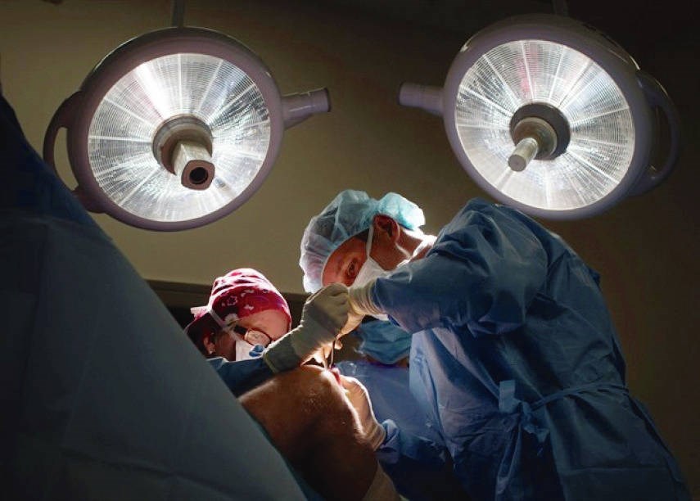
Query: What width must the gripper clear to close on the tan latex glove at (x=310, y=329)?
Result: roughly 0.08 m
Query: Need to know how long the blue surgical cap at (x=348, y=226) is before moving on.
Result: That's around 0.33 m.
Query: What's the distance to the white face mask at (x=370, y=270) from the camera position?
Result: About 3.06 m.
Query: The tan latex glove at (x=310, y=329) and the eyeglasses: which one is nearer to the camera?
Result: The tan latex glove is closest.
